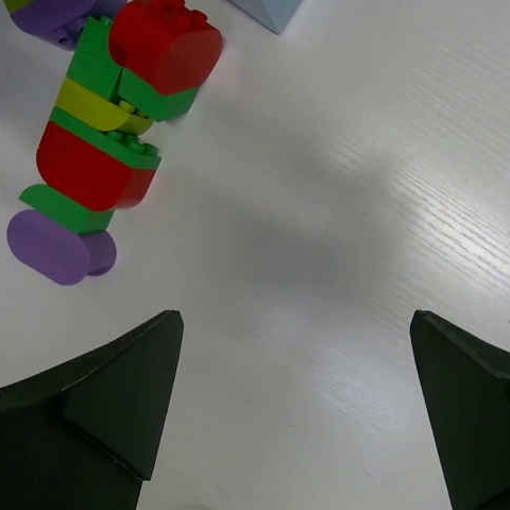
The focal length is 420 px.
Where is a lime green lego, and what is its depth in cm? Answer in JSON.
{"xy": [41, 197], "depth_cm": 27.1}
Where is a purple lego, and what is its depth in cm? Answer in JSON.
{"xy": [65, 255], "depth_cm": 27.5}
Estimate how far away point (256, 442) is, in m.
0.313
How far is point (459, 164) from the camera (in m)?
0.258
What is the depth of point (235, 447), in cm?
31.7
